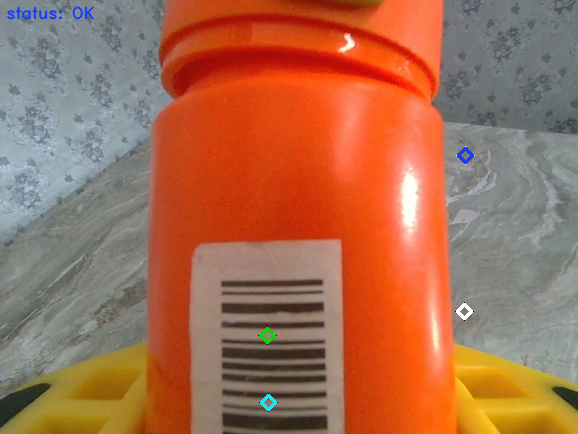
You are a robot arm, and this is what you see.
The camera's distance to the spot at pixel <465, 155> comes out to 487 mm.
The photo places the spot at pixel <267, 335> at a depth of 44 mm.
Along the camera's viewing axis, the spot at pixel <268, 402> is 45 mm out.
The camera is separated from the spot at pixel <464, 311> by 306 mm.
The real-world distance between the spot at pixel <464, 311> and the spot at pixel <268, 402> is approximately 308 mm.
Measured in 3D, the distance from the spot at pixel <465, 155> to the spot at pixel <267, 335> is 513 mm.
